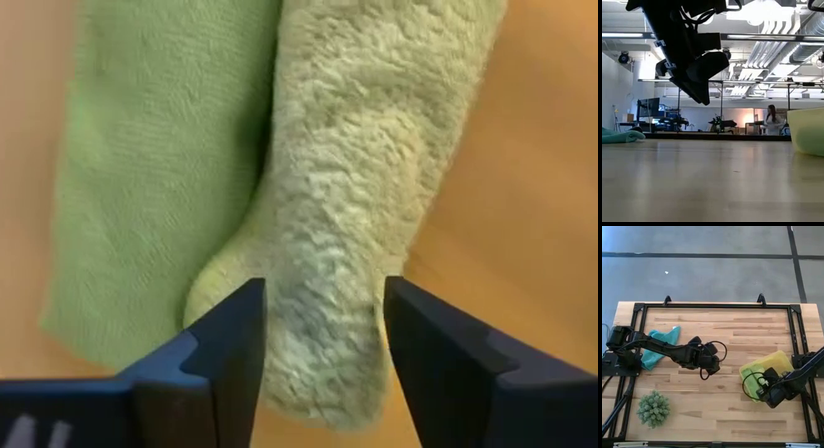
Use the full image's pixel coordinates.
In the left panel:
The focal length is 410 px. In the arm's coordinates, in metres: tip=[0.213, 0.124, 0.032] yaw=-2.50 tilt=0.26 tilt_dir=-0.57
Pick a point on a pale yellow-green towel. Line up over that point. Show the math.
Pale yellow-green towel: at (365, 187)
Where the gripper would land: (325, 293)
Offset right in the image ≈ 0.010 m
Offset up in the image ≈ 0.029 m
Image right, in the arm's axes = (cos(yaw), sin(yaw)) = (cos(-2.50), sin(-2.50)) = (-0.801, -0.598)
Image up, in the arm's axes = (-sin(yaw), cos(yaw)) = (0.598, -0.801)
Move = offset right · image right + offset up · image up = 0.010 · (-0.801, -0.598) + 0.029 · (0.598, -0.801) = (0.009, -0.029) m
Goal = tip + move = (0.213, 0.124) + (0.009, -0.029) = (0.222, 0.095) m
Length of the move = √(0.009² + (-0.029)²) = 0.030 m
Lined up before moving (within 0.02 m)? 0.030 ≥ 0.02, so no
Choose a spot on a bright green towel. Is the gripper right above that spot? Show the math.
Bright green towel: at (153, 176)
Where the gripper would land: (325, 293)
Offset right in the image ≈ -0.056 m
Offset up in the image ≈ 0.032 m
Image right, in the arm's axes = (cos(yaw), sin(yaw)) = (cos(-2.50), sin(-2.50)) = (-0.801, -0.598)
Image up, in the arm's axes = (-sin(yaw), cos(yaw)) = (0.598, -0.801)
Move = offset right · image right + offset up · image up = -0.056 · (-0.801, -0.598) + 0.032 · (0.598, -0.801) = (0.064, 0.008) m
Goal = tip + move = (0.213, 0.124) + (0.064, 0.008) = (0.277, 0.132) m
Length of the move = √(0.064² + 0.008²) = 0.064 m
Lined up (within 0.02 m)? 0.064 ≥ 0.02, so no
